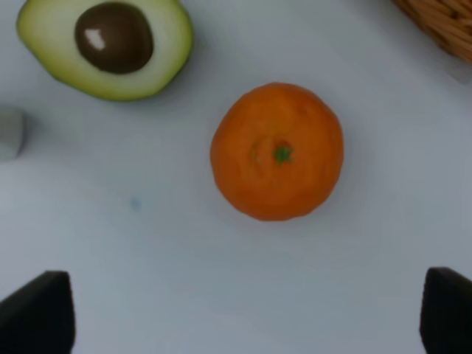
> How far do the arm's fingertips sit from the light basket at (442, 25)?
~187 millimetres
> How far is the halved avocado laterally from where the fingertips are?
left by 66 millimetres
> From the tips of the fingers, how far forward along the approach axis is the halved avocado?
~126 millimetres
